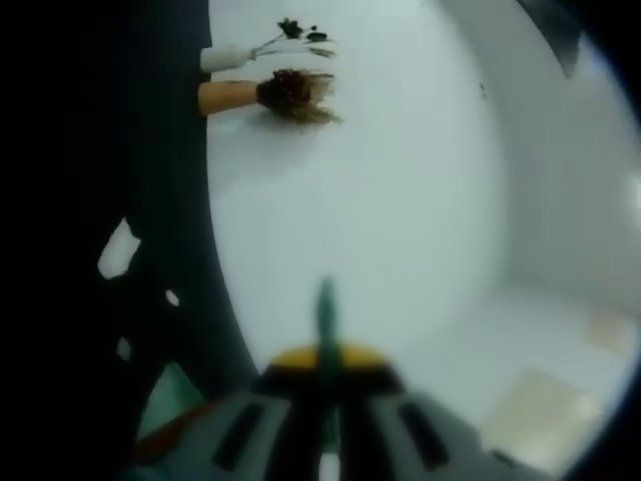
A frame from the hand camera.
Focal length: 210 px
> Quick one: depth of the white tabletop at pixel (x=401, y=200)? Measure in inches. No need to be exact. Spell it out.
Twenty-seven inches.
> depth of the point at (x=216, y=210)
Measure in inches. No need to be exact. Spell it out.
Twenty inches.
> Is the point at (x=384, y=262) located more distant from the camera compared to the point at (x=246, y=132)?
Yep.
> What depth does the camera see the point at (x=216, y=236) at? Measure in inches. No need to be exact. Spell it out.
Twenty inches.
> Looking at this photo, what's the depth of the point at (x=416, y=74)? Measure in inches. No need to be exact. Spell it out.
Twenty-six inches.
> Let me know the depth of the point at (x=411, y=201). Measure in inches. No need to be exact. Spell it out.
Twenty-eight inches.
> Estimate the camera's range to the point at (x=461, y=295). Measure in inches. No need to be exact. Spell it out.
Thirty-six inches.
